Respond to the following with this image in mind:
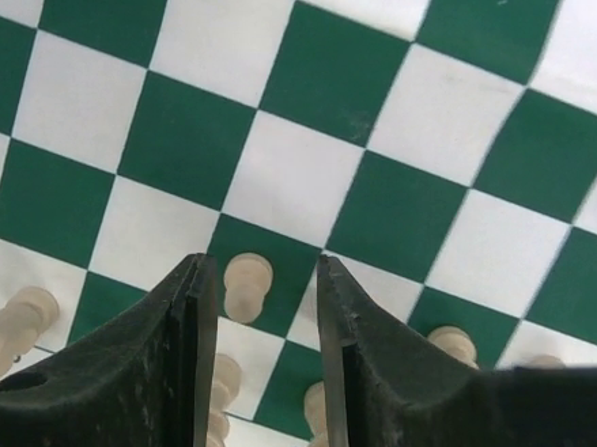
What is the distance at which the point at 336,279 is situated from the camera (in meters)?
0.123

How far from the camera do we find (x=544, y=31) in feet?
0.581

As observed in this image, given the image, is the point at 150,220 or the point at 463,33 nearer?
the point at 463,33

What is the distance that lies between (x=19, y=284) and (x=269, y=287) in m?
0.090

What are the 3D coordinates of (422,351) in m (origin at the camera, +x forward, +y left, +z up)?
(0.087, -0.018, -0.018)

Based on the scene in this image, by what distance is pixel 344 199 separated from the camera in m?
0.196

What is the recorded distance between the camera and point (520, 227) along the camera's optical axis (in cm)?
19.8

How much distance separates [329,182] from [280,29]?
5.1 centimetres

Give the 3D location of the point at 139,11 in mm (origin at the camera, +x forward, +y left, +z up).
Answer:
(178, 49, 66)

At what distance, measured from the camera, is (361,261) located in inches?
8.00

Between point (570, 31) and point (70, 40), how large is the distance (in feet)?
0.508

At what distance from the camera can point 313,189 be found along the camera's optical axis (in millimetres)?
196

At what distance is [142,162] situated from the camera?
19.4 cm

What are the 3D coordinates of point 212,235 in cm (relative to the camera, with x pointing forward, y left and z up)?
(20.2, 2.9, -0.4)

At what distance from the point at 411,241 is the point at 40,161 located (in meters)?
0.127

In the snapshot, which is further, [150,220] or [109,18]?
[150,220]

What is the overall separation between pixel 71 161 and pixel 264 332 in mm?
89

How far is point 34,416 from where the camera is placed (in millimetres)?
45

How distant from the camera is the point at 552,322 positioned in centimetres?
20.9

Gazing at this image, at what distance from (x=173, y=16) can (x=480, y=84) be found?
97mm
